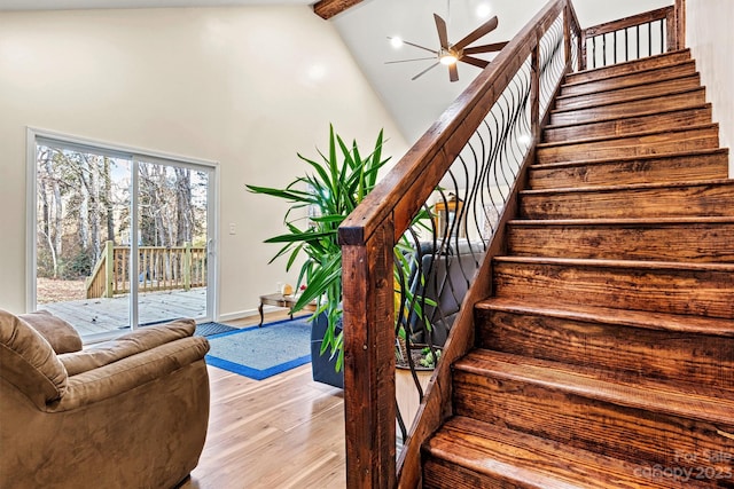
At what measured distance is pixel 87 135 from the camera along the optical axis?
12.0 ft

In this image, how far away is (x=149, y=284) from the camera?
173 inches

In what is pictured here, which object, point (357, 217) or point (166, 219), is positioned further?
point (166, 219)

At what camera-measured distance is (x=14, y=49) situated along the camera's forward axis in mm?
3213

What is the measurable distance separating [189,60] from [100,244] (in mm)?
2265

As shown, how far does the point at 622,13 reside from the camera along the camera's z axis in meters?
5.07

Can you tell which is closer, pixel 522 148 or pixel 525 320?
pixel 525 320

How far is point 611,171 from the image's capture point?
2016mm

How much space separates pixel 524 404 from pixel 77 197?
430 centimetres

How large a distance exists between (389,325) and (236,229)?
4.43m

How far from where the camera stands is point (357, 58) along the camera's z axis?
7004 millimetres

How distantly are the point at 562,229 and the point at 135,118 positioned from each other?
4148 mm

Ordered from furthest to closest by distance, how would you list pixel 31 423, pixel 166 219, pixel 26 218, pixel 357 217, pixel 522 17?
pixel 522 17 > pixel 166 219 > pixel 26 218 > pixel 31 423 > pixel 357 217

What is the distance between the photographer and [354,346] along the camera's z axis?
90 centimetres

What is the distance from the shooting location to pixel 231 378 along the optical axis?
2.87m

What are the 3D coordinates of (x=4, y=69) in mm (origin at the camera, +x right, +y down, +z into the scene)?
(-2950, -1426, 3170)

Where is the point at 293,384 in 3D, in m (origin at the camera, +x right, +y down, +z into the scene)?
(-0.52, 0.98, 2.73)

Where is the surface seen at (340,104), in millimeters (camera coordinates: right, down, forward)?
(-462, -2396, 6680)

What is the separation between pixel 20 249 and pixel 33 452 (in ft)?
9.77

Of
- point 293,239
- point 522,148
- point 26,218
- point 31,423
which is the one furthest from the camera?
point 522,148

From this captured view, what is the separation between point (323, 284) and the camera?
1.62m

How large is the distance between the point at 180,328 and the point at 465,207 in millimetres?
1280

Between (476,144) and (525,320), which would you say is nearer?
(525,320)
